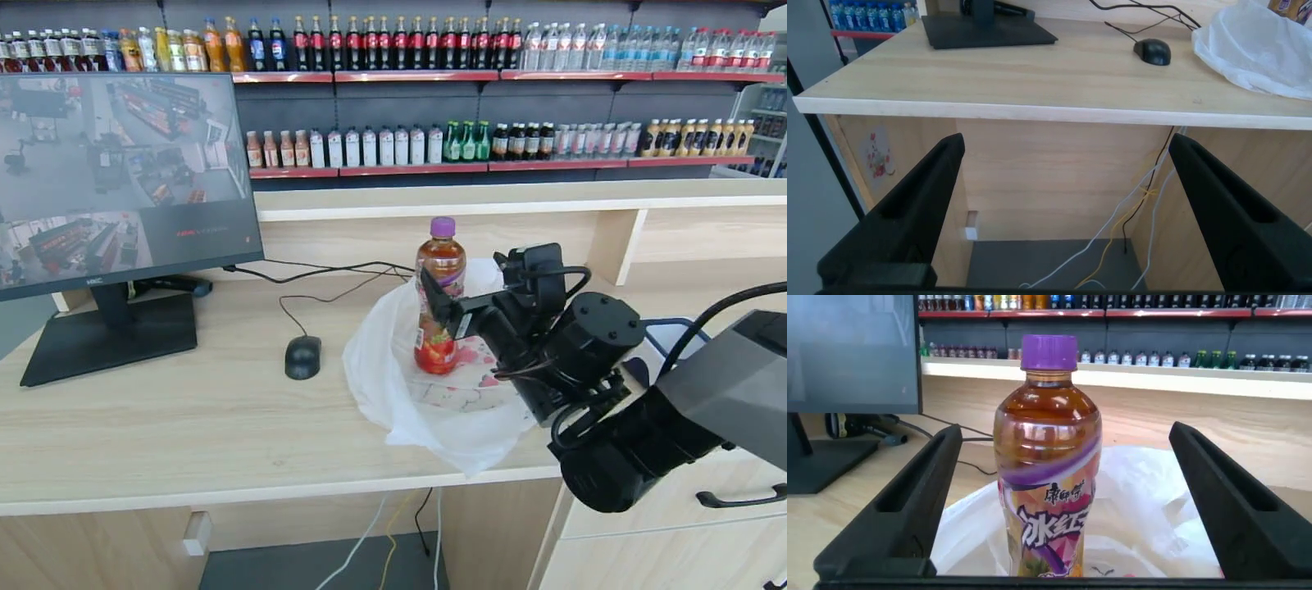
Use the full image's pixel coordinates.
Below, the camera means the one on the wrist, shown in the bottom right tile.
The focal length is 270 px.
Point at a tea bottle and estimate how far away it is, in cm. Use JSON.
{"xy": [1048, 459], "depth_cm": 12.2}
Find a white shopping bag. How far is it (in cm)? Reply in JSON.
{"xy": [1157, 499], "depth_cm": 20.1}
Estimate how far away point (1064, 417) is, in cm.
12.3
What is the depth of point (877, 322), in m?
0.39
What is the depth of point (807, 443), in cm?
47.4
